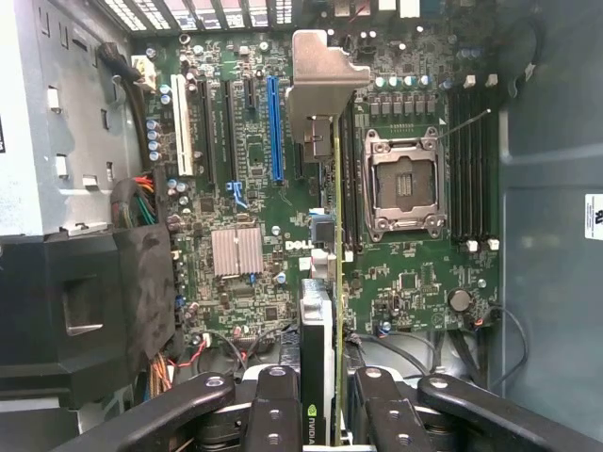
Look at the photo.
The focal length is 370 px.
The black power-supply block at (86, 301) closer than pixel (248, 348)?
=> Yes
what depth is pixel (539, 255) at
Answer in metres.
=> About 0.301 metres
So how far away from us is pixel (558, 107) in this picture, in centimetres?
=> About 27.4 centimetres
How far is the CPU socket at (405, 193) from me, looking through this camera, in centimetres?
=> About 34.4 centimetres
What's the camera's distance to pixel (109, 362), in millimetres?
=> About 224 millimetres
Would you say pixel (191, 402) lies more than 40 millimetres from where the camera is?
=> Yes
